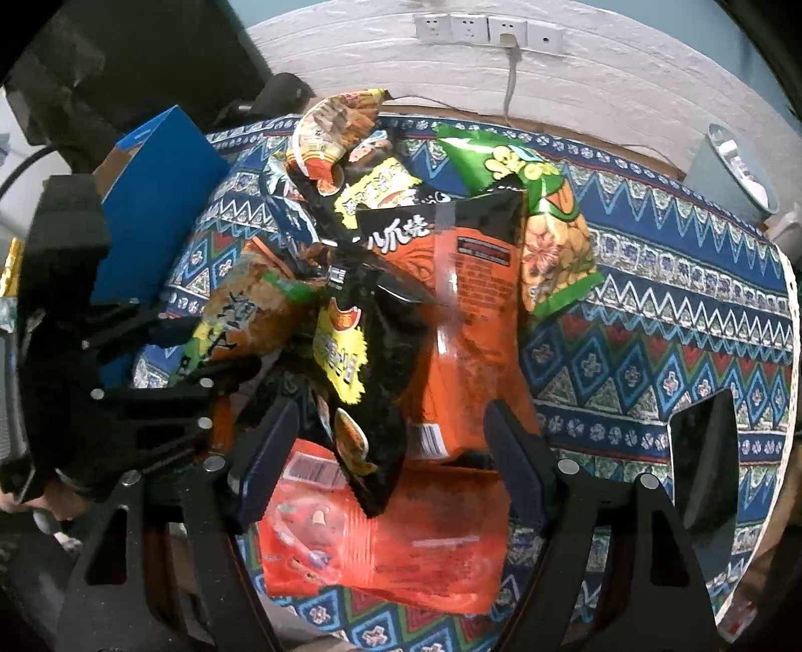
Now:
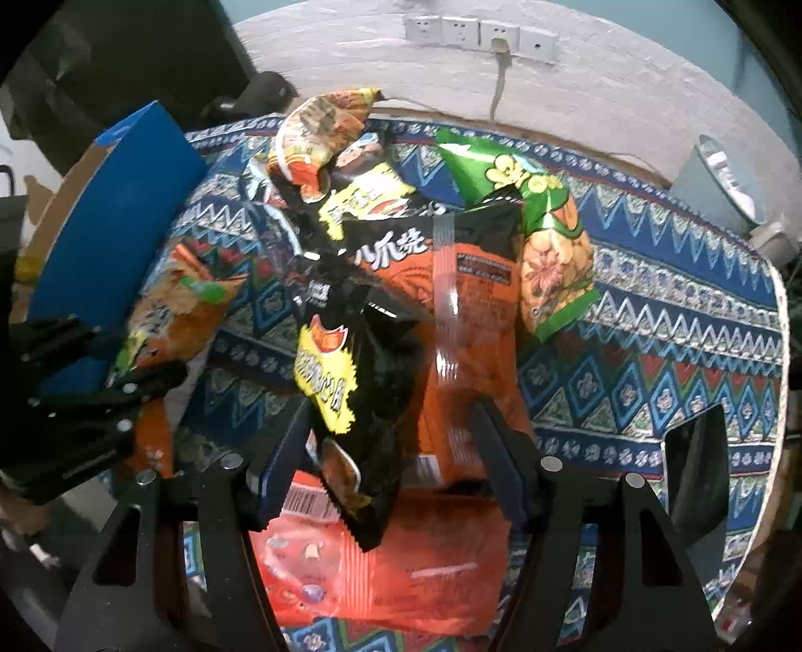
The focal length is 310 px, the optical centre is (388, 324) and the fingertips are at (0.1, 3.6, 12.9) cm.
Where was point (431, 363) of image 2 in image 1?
[434, 339]
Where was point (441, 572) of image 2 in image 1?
[443, 543]
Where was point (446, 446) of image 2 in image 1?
[450, 418]
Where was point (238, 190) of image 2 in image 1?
[259, 187]
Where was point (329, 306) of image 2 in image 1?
[345, 289]
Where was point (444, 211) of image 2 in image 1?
[449, 200]
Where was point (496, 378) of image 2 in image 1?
[497, 354]
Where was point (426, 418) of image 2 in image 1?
[430, 390]
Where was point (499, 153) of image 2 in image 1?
[497, 144]
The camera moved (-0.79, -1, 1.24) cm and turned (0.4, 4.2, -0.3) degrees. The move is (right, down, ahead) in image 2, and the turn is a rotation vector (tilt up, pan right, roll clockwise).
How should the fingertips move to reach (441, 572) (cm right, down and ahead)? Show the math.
Same point in image 1: (443, 543)
Lens distortion: too large to triangulate
Depth by eye: about 11.1 cm
Right of the camera: about 2.6 cm
Down from the camera: about 11.8 cm
From the fingertips = (right, down, depth) - fingertips = (2.6, 11.8, 11.1) - (0.1, 3.6, 12.9) = (2.5, 8.2, -1.8) cm
Between the fingers? no
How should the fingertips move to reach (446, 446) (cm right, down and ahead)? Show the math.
Same point in image 1: (450, 418)
Lens distortion: too large to triangulate
Depth by eye: about 11.7 cm
Right of the camera: about 2.4 cm
Down from the camera: about 4.9 cm
From the fingertips = (right, down, depth) - fingertips = (2.4, 4.9, 11.7) - (0.1, 3.6, 12.9) = (2.3, 1.3, -1.2) cm
Between the fingers? maybe
